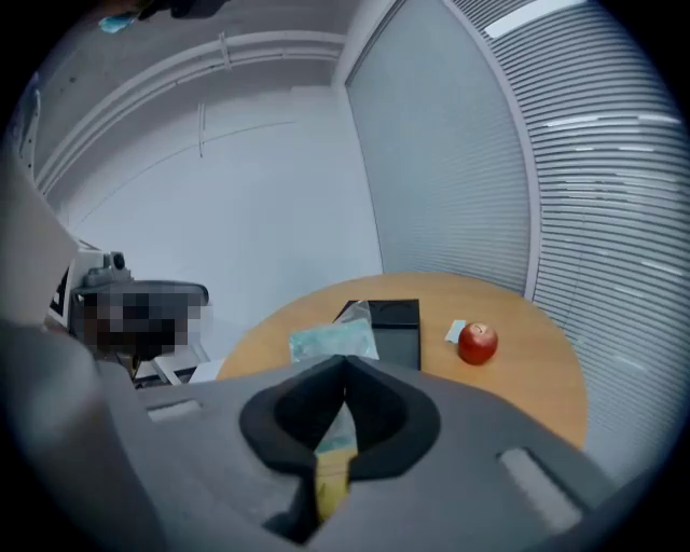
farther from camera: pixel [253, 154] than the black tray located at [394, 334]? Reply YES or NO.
YES

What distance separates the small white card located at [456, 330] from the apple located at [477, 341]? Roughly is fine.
128 millimeters

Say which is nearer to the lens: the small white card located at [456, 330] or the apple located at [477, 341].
the apple

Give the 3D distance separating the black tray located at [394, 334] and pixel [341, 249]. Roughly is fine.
1105 millimeters

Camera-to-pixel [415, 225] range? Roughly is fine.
940 millimeters

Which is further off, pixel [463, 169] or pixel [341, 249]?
pixel [341, 249]

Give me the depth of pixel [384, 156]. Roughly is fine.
973 millimeters

